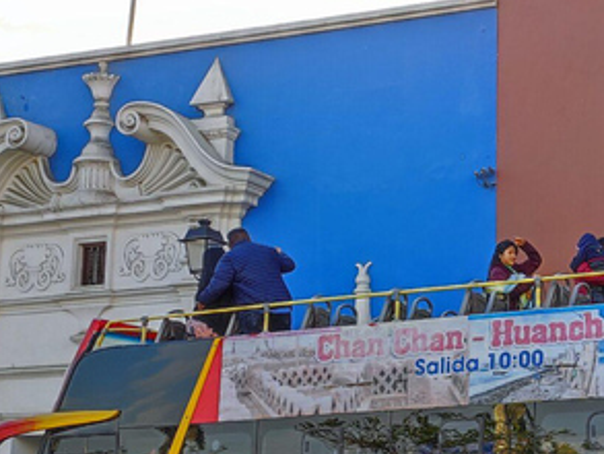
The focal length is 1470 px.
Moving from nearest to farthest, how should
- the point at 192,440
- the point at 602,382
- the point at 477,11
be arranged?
1. the point at 602,382
2. the point at 192,440
3. the point at 477,11

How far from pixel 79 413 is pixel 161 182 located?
280 inches

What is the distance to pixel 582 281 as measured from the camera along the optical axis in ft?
41.4

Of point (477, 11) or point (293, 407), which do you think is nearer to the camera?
point (293, 407)

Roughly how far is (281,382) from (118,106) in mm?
9554

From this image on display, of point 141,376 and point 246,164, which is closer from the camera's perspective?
point 141,376

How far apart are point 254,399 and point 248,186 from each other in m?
7.29

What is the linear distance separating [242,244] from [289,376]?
6.35ft

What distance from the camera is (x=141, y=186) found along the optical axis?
21.1m

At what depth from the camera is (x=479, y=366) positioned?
39.7 feet

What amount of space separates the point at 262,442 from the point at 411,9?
27.6ft

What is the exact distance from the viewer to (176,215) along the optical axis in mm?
20689

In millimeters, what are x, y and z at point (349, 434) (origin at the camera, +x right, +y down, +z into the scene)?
(400, 1777, 12613)

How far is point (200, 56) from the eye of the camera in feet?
70.3

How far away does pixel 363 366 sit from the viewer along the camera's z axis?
1273 centimetres

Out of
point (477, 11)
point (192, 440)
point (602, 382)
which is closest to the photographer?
point (602, 382)

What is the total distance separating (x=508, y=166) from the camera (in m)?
18.8

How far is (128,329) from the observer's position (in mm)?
15250

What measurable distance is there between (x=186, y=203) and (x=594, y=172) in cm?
571

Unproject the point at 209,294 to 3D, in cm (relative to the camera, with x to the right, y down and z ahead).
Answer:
(-88, 64, 1428)

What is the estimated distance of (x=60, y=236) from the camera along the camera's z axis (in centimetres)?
2172

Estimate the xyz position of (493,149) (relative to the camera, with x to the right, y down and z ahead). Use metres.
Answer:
(2.46, -1.00, 18.91)
